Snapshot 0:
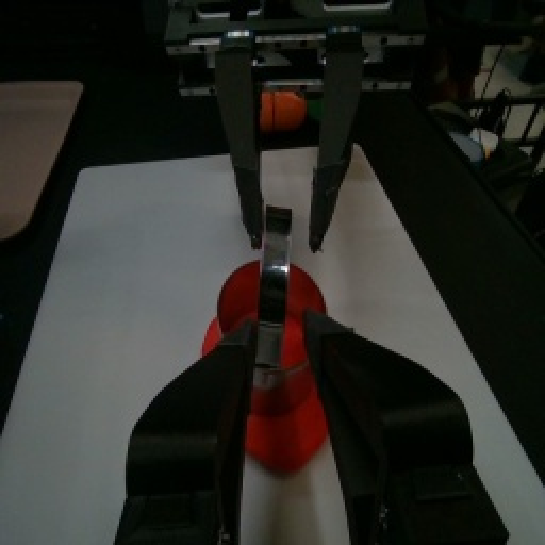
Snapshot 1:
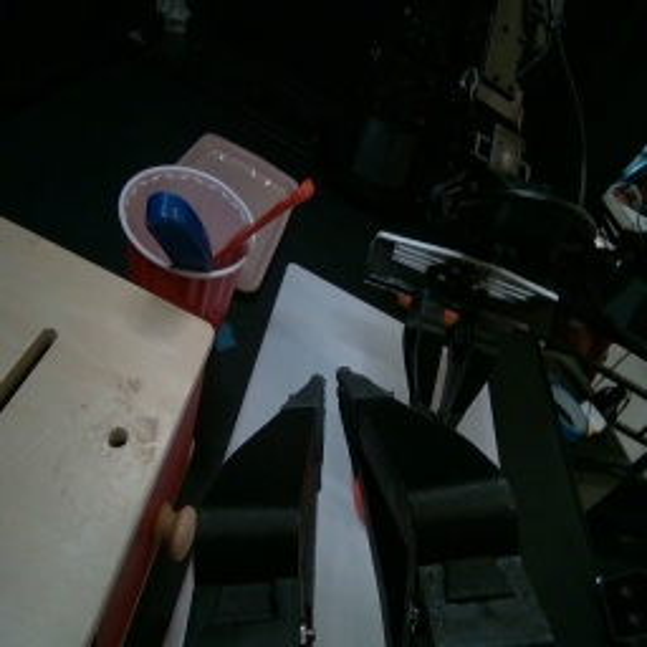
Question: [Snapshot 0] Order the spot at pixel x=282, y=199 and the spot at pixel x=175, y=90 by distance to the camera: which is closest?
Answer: That would be the spot at pixel x=282, y=199.

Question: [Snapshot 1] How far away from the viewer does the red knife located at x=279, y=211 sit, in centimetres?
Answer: 24.6 cm, roughly.

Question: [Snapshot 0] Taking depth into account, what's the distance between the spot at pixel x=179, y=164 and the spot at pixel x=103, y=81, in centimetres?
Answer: Straight line: 17.8 cm.

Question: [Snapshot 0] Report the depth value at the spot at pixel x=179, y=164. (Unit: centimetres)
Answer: The camera is 29.9 cm from the spot at pixel x=179, y=164.

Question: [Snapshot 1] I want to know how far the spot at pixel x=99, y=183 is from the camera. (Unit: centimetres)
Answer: Looks like 42.7 cm.

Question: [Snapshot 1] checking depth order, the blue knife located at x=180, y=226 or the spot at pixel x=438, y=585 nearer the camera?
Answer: the spot at pixel x=438, y=585

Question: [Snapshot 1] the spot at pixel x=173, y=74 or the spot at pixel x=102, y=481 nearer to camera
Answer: Closer: the spot at pixel x=102, y=481

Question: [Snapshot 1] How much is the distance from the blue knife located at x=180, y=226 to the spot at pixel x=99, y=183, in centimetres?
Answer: Roughly 28.0 cm.

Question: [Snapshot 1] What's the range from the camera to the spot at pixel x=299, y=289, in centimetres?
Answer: 44.5 cm.

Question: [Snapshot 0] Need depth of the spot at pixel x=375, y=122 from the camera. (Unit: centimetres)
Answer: The depth is 35.5 cm.

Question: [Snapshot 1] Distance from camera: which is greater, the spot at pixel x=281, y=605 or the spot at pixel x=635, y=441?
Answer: The spot at pixel x=635, y=441, it's more distant.

